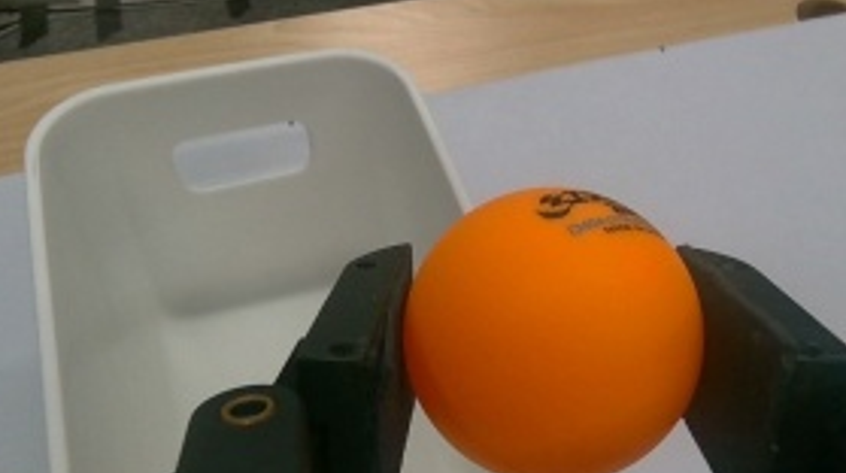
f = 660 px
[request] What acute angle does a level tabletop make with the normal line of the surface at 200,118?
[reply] 6 deg
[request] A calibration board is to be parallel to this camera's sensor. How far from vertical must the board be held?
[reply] 53 deg
